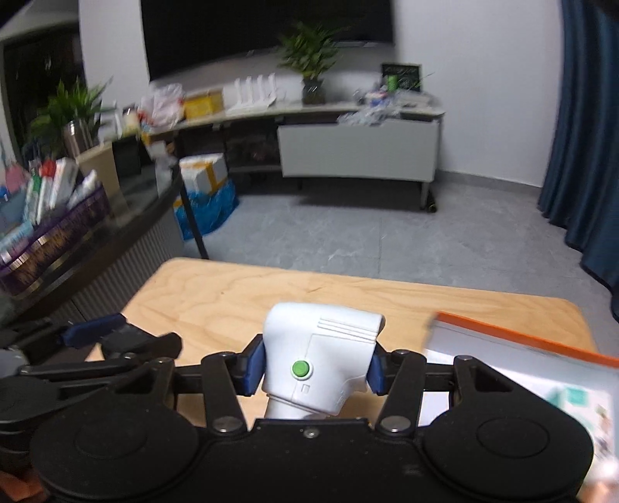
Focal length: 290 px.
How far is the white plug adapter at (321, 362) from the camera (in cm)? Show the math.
Real span ≈ 4.3 cm
Edges: (265, 359), (369, 366)
Span in pixels = sqrt((369 - 265)^2 + (366 - 359)^2) = 104 px
Depth = focal length * real span / span in pixels = 290 * 4.3 / 104 = 12.0 cm
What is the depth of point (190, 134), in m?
1.16
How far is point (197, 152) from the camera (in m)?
1.22
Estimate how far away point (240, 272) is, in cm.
34.9
